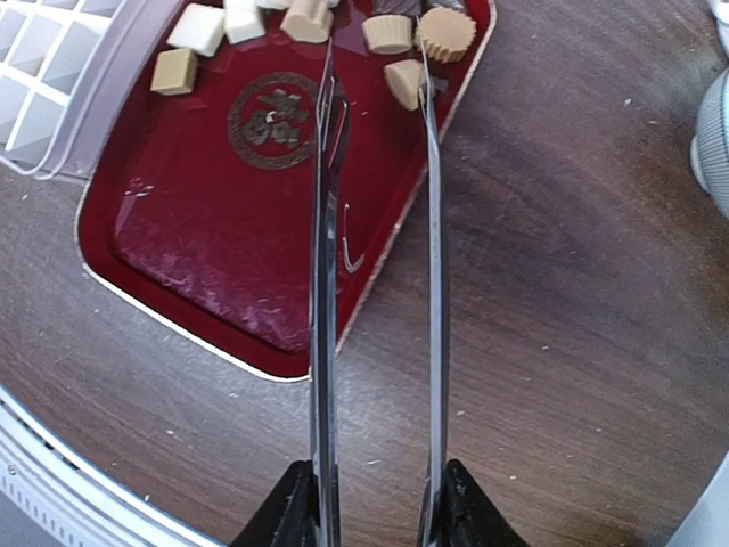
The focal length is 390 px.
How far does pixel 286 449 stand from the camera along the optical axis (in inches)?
8.07

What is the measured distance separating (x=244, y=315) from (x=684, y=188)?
284 millimetres

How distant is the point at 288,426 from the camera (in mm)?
204

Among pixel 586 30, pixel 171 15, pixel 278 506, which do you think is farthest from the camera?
pixel 586 30

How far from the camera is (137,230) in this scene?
0.634ft

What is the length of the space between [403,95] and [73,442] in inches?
12.54

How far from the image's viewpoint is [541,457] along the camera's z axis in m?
0.20

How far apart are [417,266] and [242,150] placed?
4.34 inches

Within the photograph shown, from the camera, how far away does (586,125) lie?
0.624ft

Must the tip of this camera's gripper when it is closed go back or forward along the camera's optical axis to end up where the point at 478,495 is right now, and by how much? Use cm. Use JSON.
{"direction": "back", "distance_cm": 2.2}

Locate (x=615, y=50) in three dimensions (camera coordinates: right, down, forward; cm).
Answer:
(15.9, -14.2, 18.6)

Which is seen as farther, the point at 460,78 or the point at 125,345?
the point at 125,345

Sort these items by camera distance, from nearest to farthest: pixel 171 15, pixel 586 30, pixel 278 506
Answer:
pixel 278 506 < pixel 171 15 < pixel 586 30

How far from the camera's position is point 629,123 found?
0.622 ft

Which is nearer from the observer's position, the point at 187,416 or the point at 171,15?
the point at 171,15

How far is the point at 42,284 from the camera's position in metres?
0.20

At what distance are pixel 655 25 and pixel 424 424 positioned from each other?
31.3 cm

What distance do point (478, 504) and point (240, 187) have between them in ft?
0.58

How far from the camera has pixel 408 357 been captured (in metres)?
0.20

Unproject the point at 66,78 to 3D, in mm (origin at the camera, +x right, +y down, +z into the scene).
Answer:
(-175, -111, 156)

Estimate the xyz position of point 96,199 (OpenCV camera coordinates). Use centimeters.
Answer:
(-15.6, -4.0, 18.0)

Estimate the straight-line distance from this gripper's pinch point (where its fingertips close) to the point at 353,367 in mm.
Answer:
109

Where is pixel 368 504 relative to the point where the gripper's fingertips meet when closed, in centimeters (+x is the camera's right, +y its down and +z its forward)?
(-0.2, 8.9, 11.5)

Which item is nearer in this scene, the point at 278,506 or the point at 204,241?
the point at 278,506

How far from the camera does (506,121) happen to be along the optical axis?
191 millimetres

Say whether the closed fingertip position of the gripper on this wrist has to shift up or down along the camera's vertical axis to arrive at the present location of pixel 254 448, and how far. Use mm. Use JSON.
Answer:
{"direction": "down", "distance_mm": 50}

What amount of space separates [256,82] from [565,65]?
0.587 feet
